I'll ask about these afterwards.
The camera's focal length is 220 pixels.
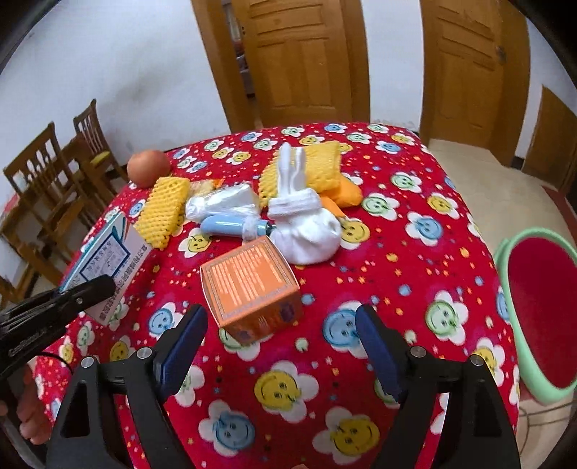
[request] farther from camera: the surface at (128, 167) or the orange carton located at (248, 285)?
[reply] surface at (128, 167)
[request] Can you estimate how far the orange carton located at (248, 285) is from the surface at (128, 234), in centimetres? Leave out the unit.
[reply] 12.7
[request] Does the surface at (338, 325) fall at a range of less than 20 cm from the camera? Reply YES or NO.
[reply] YES
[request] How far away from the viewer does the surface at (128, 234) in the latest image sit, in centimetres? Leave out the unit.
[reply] 16.0
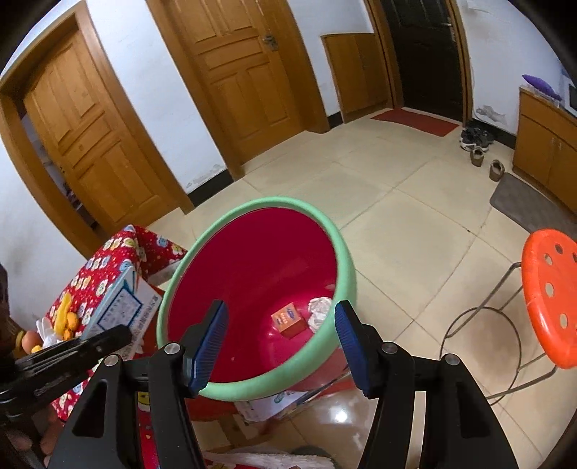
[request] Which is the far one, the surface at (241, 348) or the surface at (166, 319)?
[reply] surface at (241, 348)
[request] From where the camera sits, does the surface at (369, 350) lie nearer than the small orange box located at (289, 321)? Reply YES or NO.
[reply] YES
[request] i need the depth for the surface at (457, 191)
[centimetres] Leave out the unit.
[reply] 86.9
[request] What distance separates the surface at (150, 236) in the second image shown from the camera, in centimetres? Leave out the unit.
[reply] 47.4
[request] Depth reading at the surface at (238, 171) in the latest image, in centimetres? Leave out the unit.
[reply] 158.7
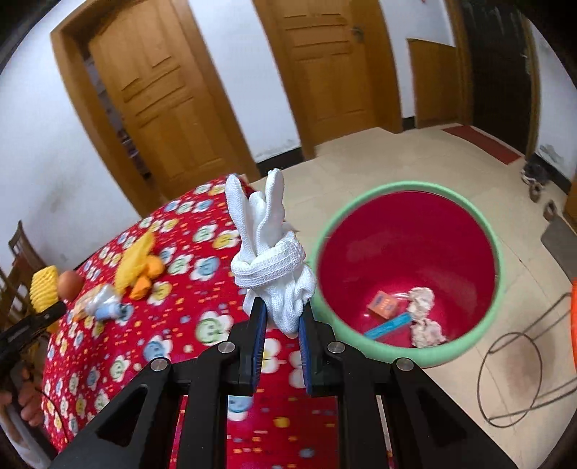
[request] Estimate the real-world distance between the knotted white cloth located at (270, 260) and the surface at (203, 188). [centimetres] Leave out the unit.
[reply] 37.1
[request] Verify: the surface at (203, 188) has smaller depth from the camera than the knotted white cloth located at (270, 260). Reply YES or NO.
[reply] NO
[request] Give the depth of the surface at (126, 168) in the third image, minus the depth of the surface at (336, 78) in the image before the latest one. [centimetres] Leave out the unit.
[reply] -21.6
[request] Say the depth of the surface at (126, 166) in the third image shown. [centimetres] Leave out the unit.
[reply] 126.0
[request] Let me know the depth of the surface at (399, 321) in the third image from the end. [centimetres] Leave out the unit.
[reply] 13.0
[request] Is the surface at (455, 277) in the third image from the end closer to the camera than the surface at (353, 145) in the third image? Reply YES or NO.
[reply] YES
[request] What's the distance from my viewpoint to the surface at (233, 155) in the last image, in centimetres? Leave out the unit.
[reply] 158.2
